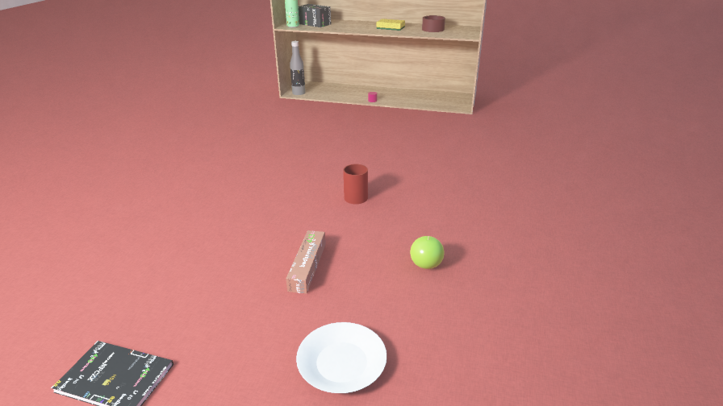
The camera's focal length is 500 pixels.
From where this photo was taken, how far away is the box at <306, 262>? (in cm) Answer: ~116.9 cm
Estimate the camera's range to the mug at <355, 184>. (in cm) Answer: ~142.9 cm
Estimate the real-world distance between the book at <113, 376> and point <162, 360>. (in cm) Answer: ~8.7 cm
